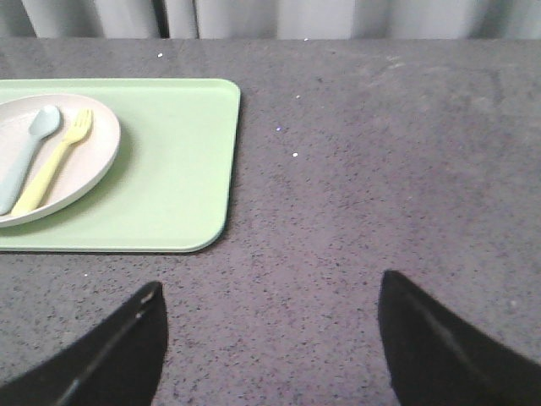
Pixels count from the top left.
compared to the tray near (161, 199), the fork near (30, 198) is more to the left in this shot.
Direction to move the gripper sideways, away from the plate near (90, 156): right.
